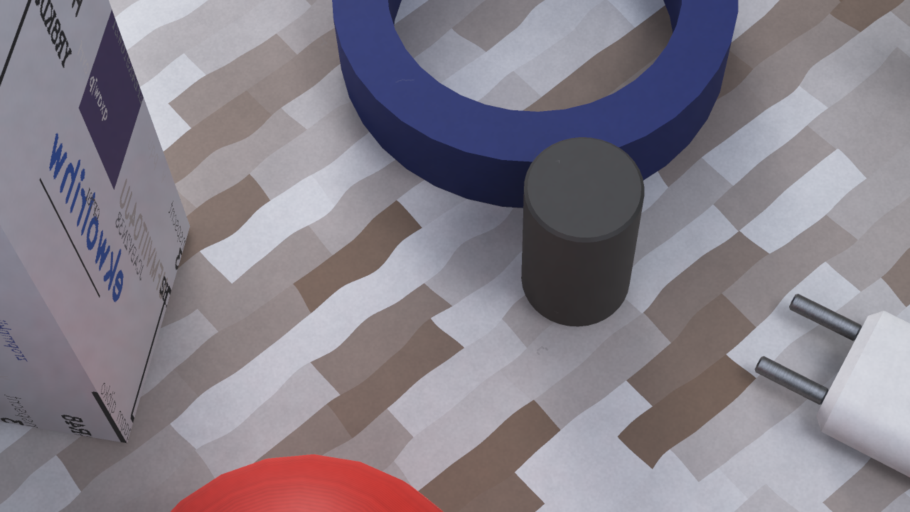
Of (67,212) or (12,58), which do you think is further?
(67,212)

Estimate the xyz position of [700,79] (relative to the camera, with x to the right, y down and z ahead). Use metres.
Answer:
(0.061, -0.044, 0.407)

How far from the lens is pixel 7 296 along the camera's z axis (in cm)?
32.2

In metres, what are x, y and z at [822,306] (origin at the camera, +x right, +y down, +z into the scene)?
(0.089, 0.012, 0.395)

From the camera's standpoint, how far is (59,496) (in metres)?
0.39

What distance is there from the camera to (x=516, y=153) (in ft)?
1.31

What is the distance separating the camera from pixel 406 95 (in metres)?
0.41

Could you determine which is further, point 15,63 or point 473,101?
point 473,101

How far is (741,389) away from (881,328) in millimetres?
36

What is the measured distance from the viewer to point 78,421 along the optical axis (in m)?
0.38

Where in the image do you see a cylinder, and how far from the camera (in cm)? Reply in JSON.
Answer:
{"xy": [580, 230], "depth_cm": 36.3}

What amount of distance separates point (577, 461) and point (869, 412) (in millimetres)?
68

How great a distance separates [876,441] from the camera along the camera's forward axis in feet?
1.23

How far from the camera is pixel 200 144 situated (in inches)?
16.94

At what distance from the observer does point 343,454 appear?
1.281 feet

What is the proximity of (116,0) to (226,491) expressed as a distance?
0.18 meters

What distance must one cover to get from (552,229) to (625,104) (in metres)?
0.06
